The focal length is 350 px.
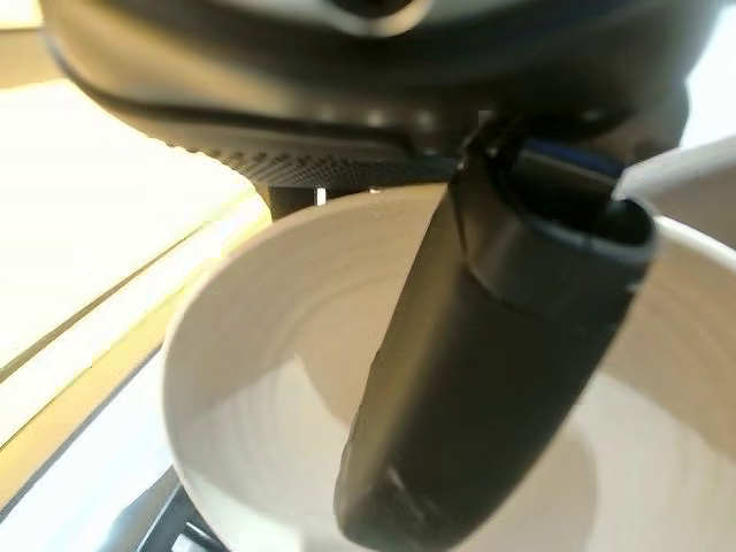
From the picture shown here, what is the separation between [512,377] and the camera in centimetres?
5.6

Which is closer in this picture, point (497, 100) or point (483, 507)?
point (497, 100)

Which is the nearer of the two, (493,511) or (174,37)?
(174,37)

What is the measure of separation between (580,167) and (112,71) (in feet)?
0.214

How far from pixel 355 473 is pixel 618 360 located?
0.083 meters

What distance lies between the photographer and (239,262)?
0.305 feet

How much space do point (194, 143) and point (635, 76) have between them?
6.6 cm

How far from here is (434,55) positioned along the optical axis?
43 mm

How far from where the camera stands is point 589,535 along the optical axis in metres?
0.118

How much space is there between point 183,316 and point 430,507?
0.275 ft

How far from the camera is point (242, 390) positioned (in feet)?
0.416

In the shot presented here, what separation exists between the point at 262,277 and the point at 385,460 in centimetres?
5.8

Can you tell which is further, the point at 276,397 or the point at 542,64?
the point at 276,397

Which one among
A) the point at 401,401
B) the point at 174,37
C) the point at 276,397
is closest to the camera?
the point at 174,37

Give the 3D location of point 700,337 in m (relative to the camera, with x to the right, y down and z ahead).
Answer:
(0.081, 0.012, 0.088)

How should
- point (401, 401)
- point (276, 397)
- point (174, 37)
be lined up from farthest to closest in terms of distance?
point (276, 397)
point (401, 401)
point (174, 37)

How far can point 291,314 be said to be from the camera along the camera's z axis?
11.3 cm

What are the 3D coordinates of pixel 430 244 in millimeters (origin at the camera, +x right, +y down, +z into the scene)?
(8, -8, 58)

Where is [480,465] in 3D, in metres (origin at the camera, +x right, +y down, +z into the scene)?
(0.019, 0.034, 0.067)

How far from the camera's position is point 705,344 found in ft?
0.292

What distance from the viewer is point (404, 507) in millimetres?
77

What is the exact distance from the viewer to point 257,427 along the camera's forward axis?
0.134 meters

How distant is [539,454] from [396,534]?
0.040 meters
